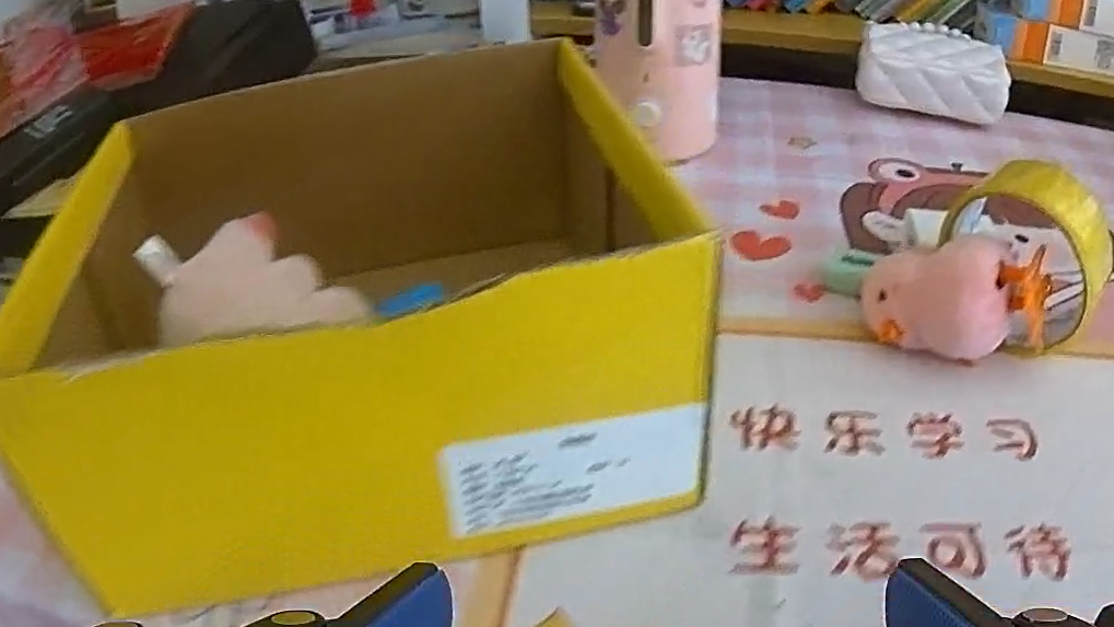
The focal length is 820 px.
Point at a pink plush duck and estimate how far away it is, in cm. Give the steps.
Position in the image: (936, 303)
Opposite edges: (933, 249), (937, 357)
Span in the image = sqrt((937 - 933)^2 + (357 - 249)^2) = 108 px
Physical span: about 4.9 cm
Distance from the camera = focal length * physical span / span in the image = 820 * 4.9 / 108 = 37.2 cm
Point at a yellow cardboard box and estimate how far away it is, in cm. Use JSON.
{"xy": [341, 430], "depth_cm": 22.7}
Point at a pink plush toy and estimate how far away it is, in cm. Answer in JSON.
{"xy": [254, 282], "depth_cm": 29.6}
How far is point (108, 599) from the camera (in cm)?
23.6
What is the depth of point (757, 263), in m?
0.44
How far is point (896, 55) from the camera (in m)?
0.58
